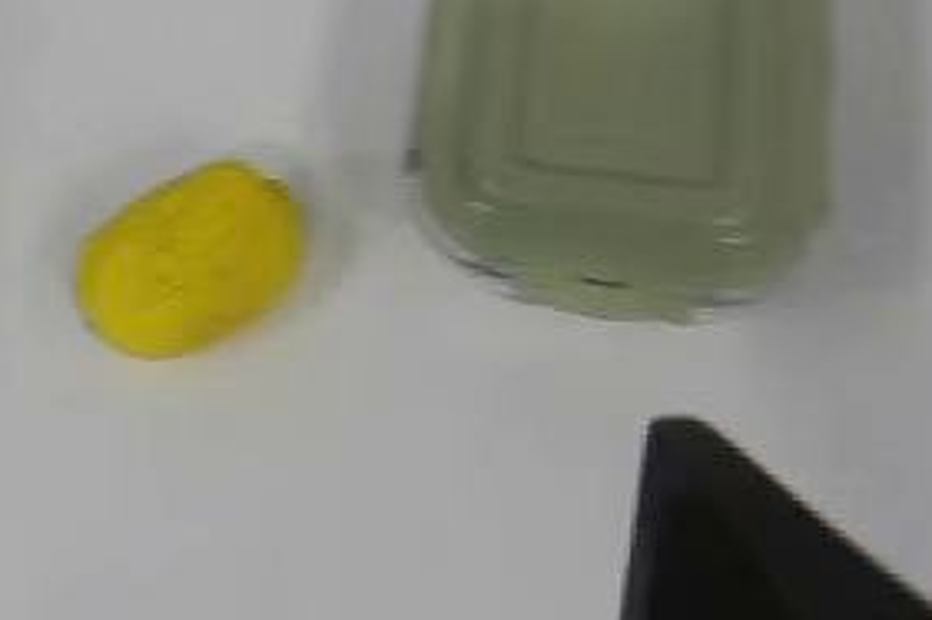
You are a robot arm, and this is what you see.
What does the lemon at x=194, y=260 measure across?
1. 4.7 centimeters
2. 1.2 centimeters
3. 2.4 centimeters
1

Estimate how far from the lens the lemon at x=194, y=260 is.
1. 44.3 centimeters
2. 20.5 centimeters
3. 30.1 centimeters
1

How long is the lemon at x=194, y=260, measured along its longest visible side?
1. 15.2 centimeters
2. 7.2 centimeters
2

